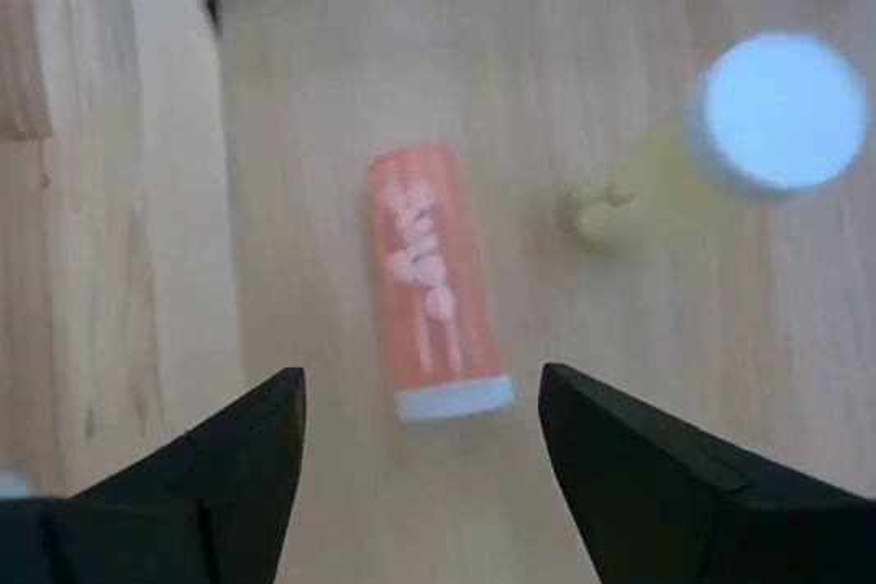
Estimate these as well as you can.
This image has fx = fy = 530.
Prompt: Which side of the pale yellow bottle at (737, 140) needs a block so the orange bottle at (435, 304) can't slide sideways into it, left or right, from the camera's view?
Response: left

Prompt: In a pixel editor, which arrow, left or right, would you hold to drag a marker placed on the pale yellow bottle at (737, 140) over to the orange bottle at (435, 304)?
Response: left

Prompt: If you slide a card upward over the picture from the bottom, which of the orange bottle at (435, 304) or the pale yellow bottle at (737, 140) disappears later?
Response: the pale yellow bottle

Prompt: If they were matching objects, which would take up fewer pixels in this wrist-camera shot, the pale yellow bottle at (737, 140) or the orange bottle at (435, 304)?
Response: the orange bottle

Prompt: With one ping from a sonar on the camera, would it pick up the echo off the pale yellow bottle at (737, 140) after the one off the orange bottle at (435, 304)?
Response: no

